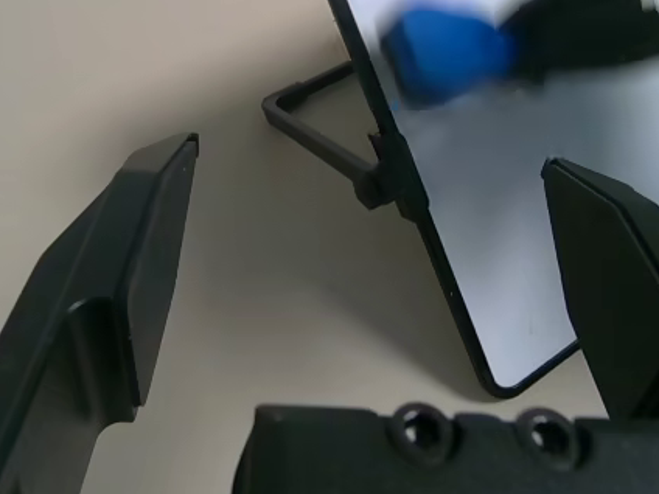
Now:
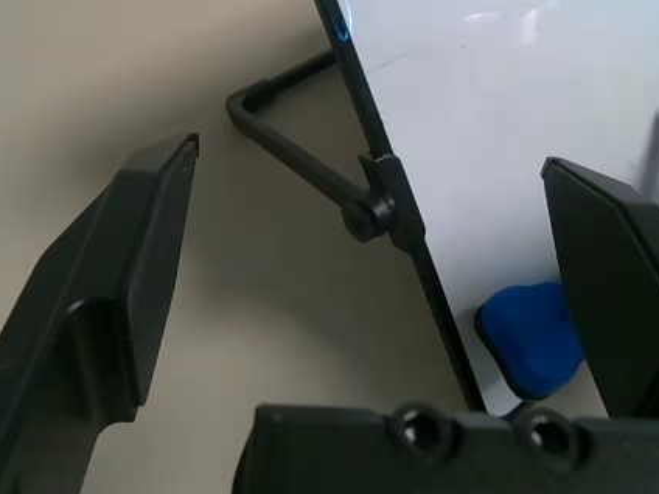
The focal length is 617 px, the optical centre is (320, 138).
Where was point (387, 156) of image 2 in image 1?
[392, 131]
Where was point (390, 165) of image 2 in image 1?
[395, 140]
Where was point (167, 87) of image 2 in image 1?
[210, 88]
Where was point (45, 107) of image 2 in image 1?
[106, 105]
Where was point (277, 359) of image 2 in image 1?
[301, 327]
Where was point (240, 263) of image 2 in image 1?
[271, 241]
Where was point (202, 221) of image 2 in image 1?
[239, 204]
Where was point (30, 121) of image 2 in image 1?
[92, 116]
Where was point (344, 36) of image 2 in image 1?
[353, 28]
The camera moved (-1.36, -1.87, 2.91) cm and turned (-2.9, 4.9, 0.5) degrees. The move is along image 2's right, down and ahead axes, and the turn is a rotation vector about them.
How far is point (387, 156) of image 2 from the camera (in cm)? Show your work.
In image 1: (392, 131)
Lens distortion: small
Corrected for the turn = (392, 131) rotated by (2.9, -4.9, -0.5) degrees = (339, 99)
Disparity in y = 99 − 156 = -57 px
Pixels from centre = 99 − 138 = -39 px
Depth = (focal length × move down − pixels from centre × move ahead) / disparity = (617 × (-1.87) − (-39) × 2.91) / (-57) = (-1153.79 − (-113.49)) / (-57) = -1040.3 / (-57) = 18.3 cm
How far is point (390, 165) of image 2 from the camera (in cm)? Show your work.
In image 1: (395, 140)
Lens distortion: small
Corrected for the turn = (395, 140) rotated by (2.9, -4.9, -0.5) degrees = (342, 108)
Disparity in y = 108 − 165 = -57 px
Pixels from centre = 108 − 138 = -30 px
Depth = (focal length × move down − pixels from centre × move ahead) / disparity = (617 × (-1.87) − (-30) × 2.91) / (-57) = (-1153.79 − (-87.3)) / (-57) = -1066.49 / (-57) = 18.7 cm
